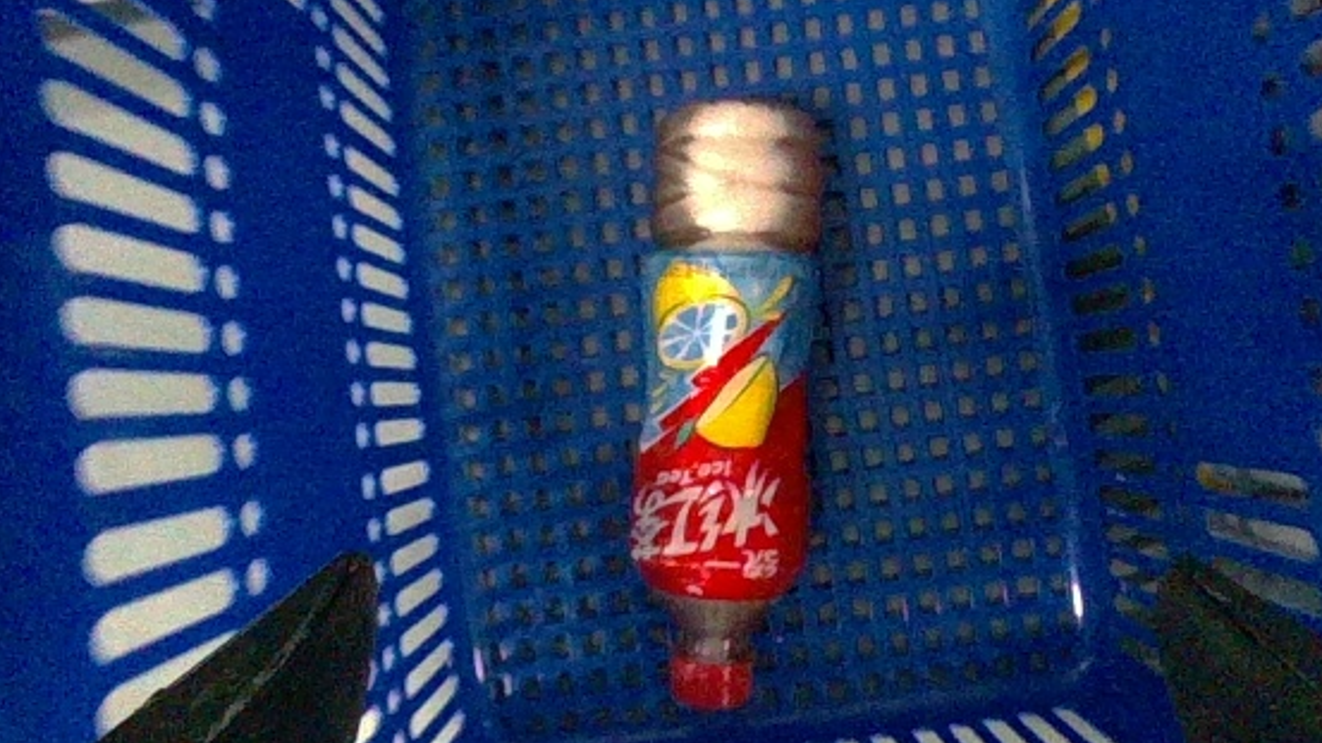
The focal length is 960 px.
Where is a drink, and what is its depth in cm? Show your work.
Location: (718, 507)
Opposite edges: (711, 708), (739, 102)
Apparent span = √((739 - 711)² + (708 - 102)²) = 607 px
Physical span ≈ 21.6 cm
Depth = focal length · physical span / apparent span = 960 · 21.6 / 607 = 34.2 cm
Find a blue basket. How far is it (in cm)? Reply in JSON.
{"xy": [300, 80], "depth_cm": 30.7}
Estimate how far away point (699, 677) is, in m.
0.340
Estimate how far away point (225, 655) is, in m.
0.080
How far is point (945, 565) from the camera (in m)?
0.370
